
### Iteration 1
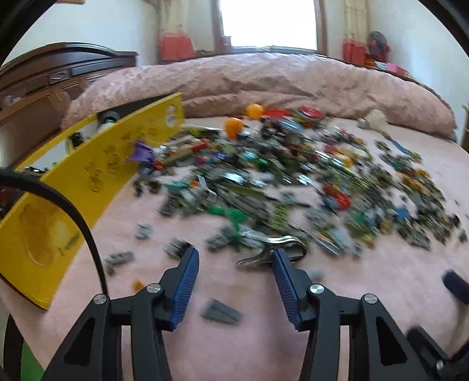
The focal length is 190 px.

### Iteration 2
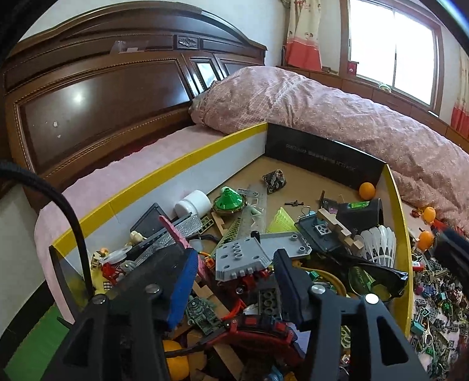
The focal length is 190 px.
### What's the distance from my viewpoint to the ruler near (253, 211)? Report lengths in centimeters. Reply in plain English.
It's 27.8 centimetres away.

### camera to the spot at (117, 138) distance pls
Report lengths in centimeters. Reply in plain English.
I'd say 47.0 centimetres.

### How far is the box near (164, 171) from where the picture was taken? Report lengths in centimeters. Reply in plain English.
Close to 25.2 centimetres.

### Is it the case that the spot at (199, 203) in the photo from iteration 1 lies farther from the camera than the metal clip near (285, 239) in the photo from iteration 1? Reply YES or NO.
YES.

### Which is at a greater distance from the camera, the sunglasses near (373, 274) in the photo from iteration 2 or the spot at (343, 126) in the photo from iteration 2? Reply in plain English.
It would be the spot at (343, 126) in the photo from iteration 2.

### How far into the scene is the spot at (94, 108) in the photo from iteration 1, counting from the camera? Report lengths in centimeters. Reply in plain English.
Roughly 51.3 centimetres.

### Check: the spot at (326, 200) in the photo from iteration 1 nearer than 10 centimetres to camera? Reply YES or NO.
NO.

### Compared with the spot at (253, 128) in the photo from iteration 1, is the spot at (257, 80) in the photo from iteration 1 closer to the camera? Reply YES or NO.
NO.

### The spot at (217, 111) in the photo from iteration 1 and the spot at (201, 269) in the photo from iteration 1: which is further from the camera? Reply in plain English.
Probably the spot at (217, 111) in the photo from iteration 1.

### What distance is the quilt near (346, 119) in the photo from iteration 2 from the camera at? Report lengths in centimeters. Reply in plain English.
Depth: 45.0 centimetres.

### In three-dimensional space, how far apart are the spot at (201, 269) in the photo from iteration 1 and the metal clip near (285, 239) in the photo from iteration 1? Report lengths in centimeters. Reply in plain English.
It's about 6.7 centimetres.

